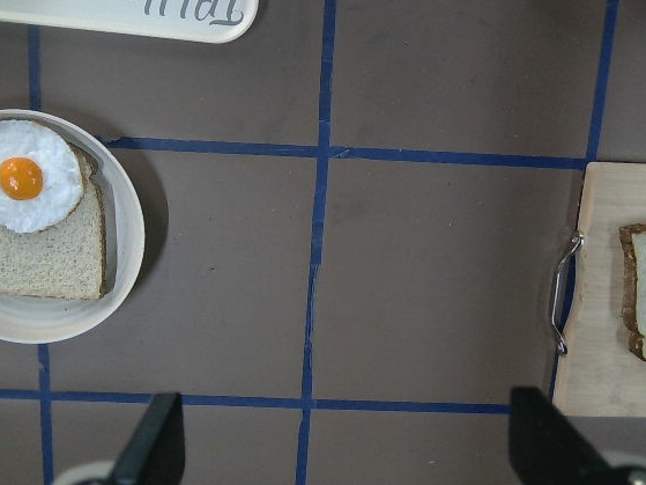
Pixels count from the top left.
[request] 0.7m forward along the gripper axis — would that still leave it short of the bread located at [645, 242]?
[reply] No.
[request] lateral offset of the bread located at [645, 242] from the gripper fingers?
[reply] About 0.284m right.
